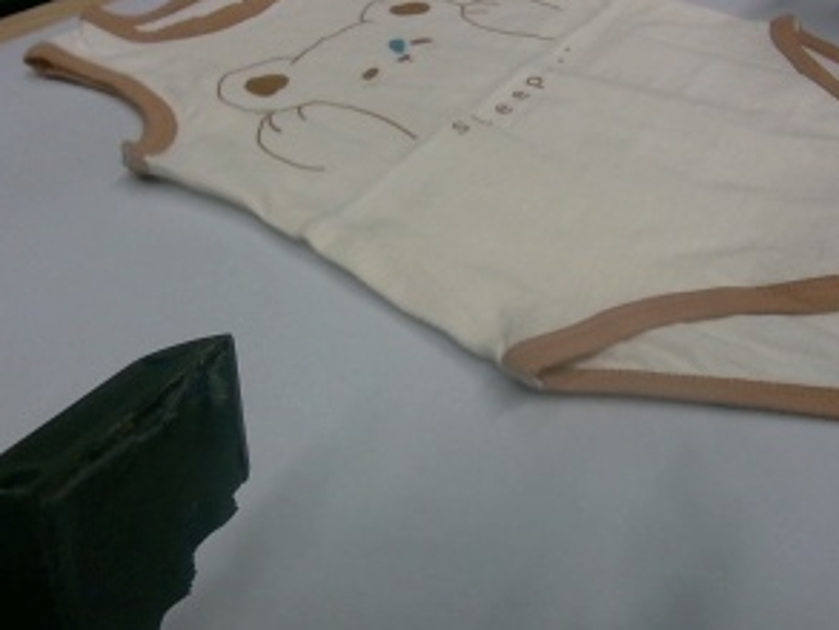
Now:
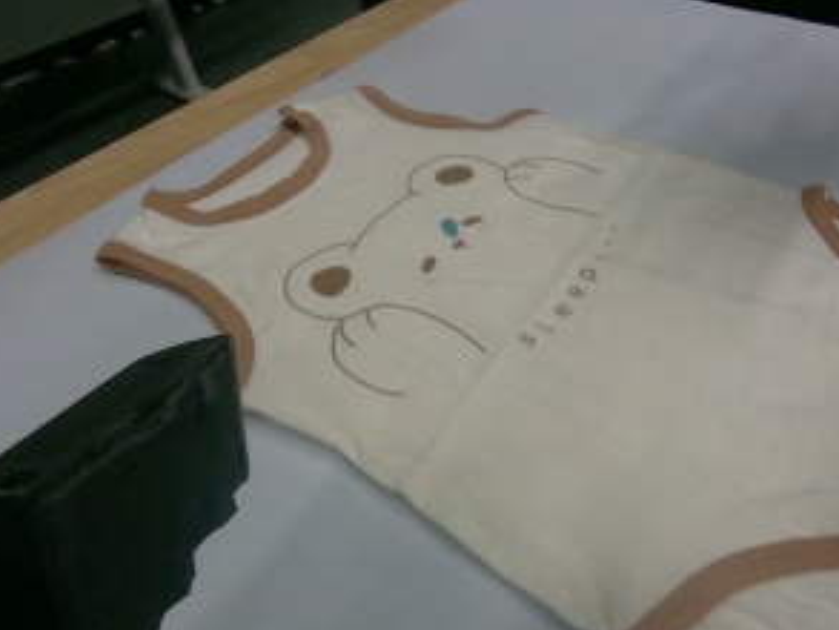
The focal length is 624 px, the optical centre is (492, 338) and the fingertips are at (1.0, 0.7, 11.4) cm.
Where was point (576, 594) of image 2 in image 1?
[475, 318]
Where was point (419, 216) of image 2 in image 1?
[367, 38]
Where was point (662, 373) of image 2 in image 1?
[600, 157]
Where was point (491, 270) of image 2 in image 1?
[433, 78]
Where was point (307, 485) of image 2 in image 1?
[209, 235]
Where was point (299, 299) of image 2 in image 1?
[230, 96]
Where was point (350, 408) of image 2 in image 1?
[265, 177]
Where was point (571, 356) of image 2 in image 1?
[505, 142]
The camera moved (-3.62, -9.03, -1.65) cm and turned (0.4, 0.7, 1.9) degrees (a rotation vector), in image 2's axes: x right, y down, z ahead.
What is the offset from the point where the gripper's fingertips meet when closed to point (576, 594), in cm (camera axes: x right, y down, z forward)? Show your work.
Same point in image 1: (475, 318)
Lens distortion: small
Without the rotation = (475, 318) rotated by (-0.4, -0.7, -1.9) degrees = (467, 323)
Parallax in y = 323 - 594 = -271 px
Pixels from centre = 323 - 338 = -15 px
Depth = (focal length × move down - pixels from centre × move ahead) / parallax = (624 × (-9.03) - (-15) × (-1.65)) / (-271) = (-5634.72 - 24.75) / (-271) = -5659.47 / (-271) = 20.9 cm
Right of the camera = (x - centre x) × depth / focal length = (576 - 492) × 20.9 / 624 = 2.8 cm
Down from the camera = (y - centre y) × depth / focal length = (594 - 338) × 20.9 / 624 = 8.6 cm
Offset = (right, down, depth) - fingertips = (2.8, 8.6, 20.9) - (1.0, 0.7, 11.4) = (1.8, 7.9, 9.5) cm
Would closing now pinch that exact spot? no
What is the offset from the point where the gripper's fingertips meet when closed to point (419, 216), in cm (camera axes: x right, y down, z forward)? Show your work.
Same point in image 1: (367, 38)
Lens distortion: small
Without the rotation = (367, 38) rotated by (-0.4, -0.7, -1.9) degrees = (350, 47)
Parallax in y = 47 - 216 = -169 px
Pixels from centre = 47 - 338 = -291 px
Depth = (focal length × move down - pixels from centre × move ahead) / parallax = (624 × (-9.03) - (-291) × (-1.65)) / (-169) = (-5634.72 - 480.15) / (-169) = -6114.87 / (-169) = 36.2 cm
Right of the camera = (x - centre x) × depth / focal length = (419 - 492) × 36.2 / 624 = -4.2 cm
Down from the camera = (y - centre y) × depth / focal length = (216 - 338) × 36.2 / 624 = -7.1 cm
Offset = (right, down, depth) - fingertips = (-4.2, -7.1, 36.2) - (1.0, 0.7, 11.4) = (-5.2, -7.8, 24.8) cm
Would closing now pinch that exact spot? no
